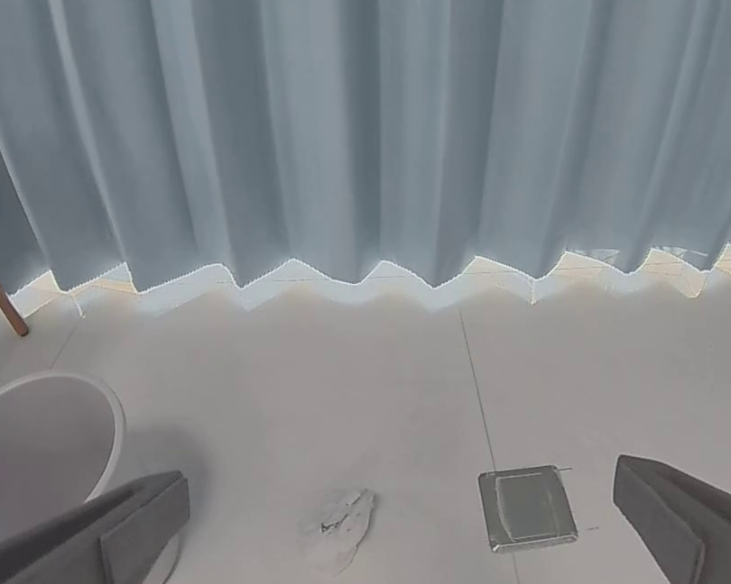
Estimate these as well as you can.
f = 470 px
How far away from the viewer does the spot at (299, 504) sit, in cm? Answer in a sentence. Looking through the camera, the spot at (299, 504) is about 61.6 centimetres away.
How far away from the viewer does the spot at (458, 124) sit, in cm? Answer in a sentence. Looking through the camera, the spot at (458, 124) is about 70.4 centimetres away.
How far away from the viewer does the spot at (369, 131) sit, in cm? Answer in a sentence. Looking through the camera, the spot at (369, 131) is about 73.6 centimetres away.
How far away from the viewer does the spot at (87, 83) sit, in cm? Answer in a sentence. Looking through the camera, the spot at (87, 83) is about 65.3 centimetres away.
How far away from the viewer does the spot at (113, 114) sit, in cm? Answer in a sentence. Looking through the camera, the spot at (113, 114) is about 70.8 centimetres away.
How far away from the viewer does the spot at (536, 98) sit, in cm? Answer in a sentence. Looking through the camera, the spot at (536, 98) is about 67.7 centimetres away.
